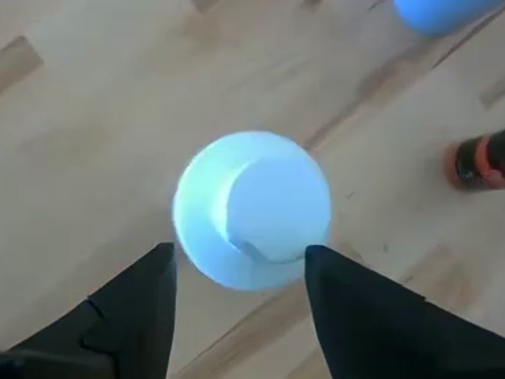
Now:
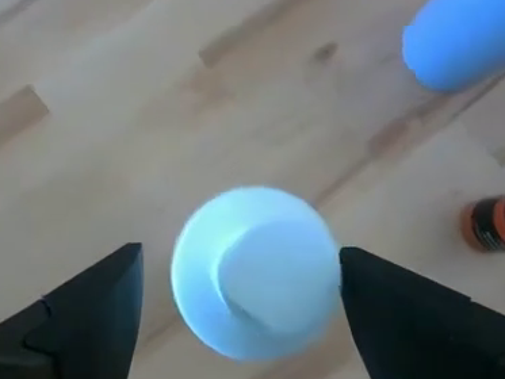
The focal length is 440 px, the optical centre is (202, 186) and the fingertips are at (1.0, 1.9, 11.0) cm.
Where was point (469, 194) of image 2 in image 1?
[453, 135]
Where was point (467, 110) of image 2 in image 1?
[455, 52]
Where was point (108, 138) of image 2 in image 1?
[104, 87]
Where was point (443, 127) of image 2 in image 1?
[431, 70]
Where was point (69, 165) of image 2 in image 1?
[66, 115]
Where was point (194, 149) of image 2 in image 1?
[189, 96]
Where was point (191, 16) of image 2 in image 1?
out of view
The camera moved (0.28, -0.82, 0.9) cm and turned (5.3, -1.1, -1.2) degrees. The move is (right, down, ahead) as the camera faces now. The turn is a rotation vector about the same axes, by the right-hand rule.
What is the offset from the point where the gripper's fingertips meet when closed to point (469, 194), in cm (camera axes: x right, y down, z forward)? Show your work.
Match in image 1: (453, 135)
Lens distortion: small
Corrected for the turn = (453, 135) rotated by (-5.3, 1.1, 1.2) degrees = (463, 181)
Shift in y = 181 - 194 = -13 px
Pixels from centre = 181 - 186 = -5 px
Depth = (focal length * move down - pixels from centre * move ahead) / shift = (440 * (-0.82) - (-5) * 0.9) / (-13) = (-360.8 - (-4.5)) / (-13) = -356.3 / (-13) = 27.4 cm
Right of the camera ≈ 16.8 cm
Down from the camera ≈ 0.5 cm
From the fingertips = (right, down, depth) - fingertips = (16.8, 0.5, 27.4) - (1.0, 1.9, 11.0) = (15.8, -1.4, 16.4) cm
Between the fingers? no
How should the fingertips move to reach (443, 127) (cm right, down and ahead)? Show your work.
Match in image 1: (431, 70)
Lens distortion: small, but the parallax is too slight for a reliable depth
Depth by eye ≈ 27.6 cm
Right of the camera = (x - centre x) * depth / focal length = (443 - 202) * 27.6 / 440 = 15.1 cm
Down from the camera = (y - centre y) * depth / focal length = (127 - 186) * 27.6 / 440 = -3.7 cm
From the fingertips = (right, down, depth) - fingertips = (15.1, -3.7, 27.6) - (1.0, 1.9, 11.0) = (14.1, -5.6, 16.6) cm
Between the fingers? no
